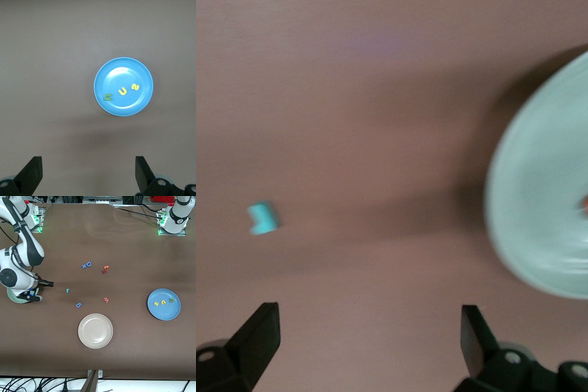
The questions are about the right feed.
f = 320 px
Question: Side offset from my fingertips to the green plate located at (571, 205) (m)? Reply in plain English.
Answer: Lining my fingers up with the green plate located at (571, 205) takes a sideways move of 0.149 m right.

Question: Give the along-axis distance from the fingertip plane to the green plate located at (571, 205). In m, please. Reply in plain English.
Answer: In the gripper's forward direction, the gap from the tips to the green plate located at (571, 205) measures 0.083 m.

